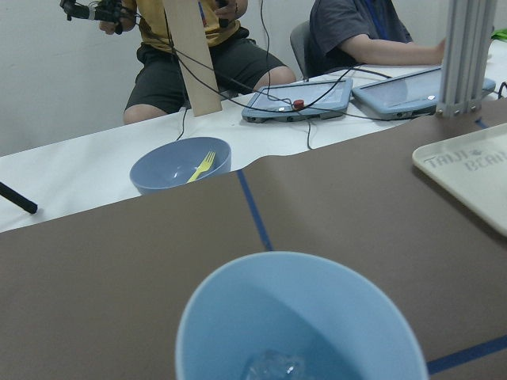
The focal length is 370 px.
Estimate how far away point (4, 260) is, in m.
0.521
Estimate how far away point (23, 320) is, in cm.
42.0
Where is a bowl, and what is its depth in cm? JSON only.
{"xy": [166, 168], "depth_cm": 76.2}
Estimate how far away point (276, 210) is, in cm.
50.9
